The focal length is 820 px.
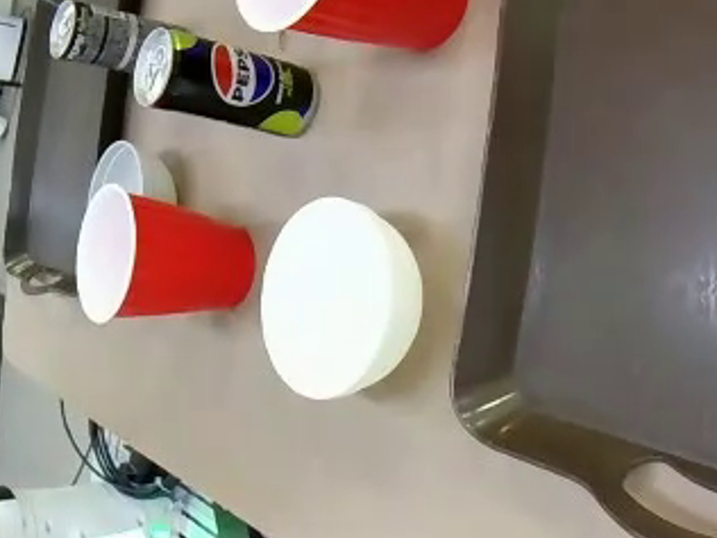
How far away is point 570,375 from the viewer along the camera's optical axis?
1.252ft

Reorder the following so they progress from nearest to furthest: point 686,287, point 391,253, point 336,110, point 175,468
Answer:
1. point 686,287
2. point 391,253
3. point 336,110
4. point 175,468

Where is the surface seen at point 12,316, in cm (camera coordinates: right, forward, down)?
(-45.5, 102.1, 5.8)

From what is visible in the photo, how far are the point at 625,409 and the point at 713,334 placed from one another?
0.179 feet

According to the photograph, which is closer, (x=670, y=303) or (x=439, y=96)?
(x=670, y=303)

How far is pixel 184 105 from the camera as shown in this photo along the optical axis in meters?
0.503

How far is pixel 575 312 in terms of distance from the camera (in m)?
0.383

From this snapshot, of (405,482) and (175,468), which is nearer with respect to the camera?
(405,482)

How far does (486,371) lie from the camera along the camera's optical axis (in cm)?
40.4

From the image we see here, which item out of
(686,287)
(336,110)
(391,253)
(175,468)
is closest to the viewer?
(686,287)

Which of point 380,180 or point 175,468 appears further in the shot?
point 175,468

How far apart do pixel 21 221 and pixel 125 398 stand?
1.124 feet

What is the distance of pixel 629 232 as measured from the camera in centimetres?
36.4

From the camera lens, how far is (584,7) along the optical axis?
15.39 inches

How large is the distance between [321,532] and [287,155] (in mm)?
257

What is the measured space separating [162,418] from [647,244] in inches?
18.01

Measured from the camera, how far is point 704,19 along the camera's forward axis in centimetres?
33.9

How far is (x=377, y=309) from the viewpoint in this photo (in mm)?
419

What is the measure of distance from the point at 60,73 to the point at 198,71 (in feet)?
1.692

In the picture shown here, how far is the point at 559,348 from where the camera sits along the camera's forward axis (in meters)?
0.387

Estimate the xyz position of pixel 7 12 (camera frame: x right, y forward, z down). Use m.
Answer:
(-2.187, 4.800, -1.702)

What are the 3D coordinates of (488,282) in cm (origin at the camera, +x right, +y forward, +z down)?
(6.4, 40.3, 0.6)

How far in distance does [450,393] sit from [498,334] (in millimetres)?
54
